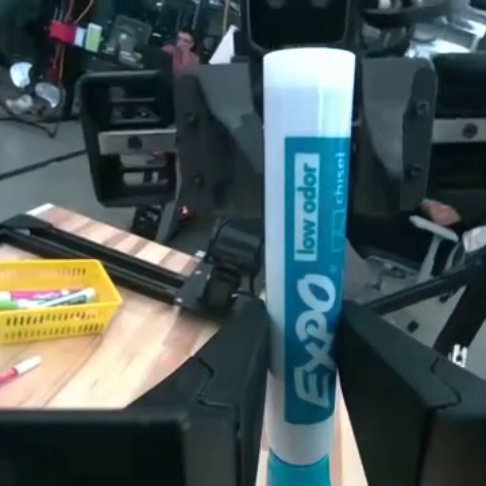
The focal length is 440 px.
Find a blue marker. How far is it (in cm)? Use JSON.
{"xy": [308, 74], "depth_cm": 8.2}
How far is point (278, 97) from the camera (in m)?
0.085
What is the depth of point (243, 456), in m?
0.065
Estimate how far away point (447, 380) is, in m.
0.066
